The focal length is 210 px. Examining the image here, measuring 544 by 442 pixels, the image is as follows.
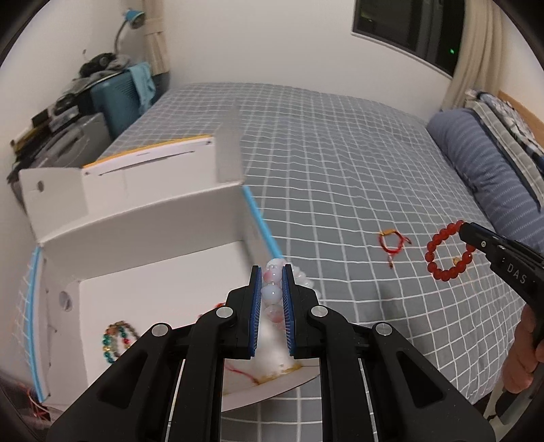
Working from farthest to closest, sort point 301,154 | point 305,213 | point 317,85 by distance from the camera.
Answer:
point 317,85, point 301,154, point 305,213

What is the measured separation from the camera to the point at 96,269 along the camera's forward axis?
0.245 meters

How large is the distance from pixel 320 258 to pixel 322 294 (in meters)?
0.066

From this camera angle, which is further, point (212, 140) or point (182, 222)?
point (212, 140)

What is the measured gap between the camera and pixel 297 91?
887mm

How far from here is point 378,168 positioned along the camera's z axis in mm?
576

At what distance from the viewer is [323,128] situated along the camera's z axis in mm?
717

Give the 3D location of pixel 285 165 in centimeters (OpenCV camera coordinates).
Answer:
(3.8, -15.0, 52.5)

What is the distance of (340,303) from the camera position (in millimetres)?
282

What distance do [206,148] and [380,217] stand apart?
421 mm

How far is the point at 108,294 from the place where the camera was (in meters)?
0.246

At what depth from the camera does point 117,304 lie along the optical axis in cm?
24.0

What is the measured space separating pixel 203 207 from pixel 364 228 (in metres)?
0.307

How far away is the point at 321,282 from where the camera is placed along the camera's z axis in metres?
0.304

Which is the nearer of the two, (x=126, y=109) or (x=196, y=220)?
(x=196, y=220)

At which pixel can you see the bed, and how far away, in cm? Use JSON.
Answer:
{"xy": [340, 153], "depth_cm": 60.1}

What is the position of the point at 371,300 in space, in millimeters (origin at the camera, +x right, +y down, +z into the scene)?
(159, 121, 286)

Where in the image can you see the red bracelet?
(448, 251)

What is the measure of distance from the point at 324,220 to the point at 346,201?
0.091 metres

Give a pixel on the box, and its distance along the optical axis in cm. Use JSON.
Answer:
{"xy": [142, 217], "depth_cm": 22.6}
